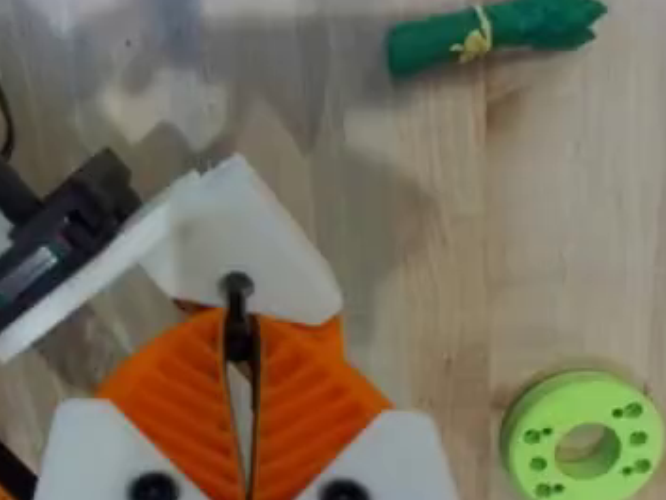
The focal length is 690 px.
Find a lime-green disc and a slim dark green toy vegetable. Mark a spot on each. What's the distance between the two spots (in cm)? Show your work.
Lime-green disc: at (572, 480), depth ≈ 40.8 cm
Slim dark green toy vegetable: at (542, 19), depth ≈ 31.9 cm
Offset across the image ≈ 24.1 cm
Depth offset = 40.8 - 31.9 = 8.9 cm
Straight-line distance = √(offset across the image² + depth offset²) = √(24.1² + 8.9²) = 25.7 cm
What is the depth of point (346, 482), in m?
0.142
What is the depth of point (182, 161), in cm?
36.8
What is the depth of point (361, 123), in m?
0.359
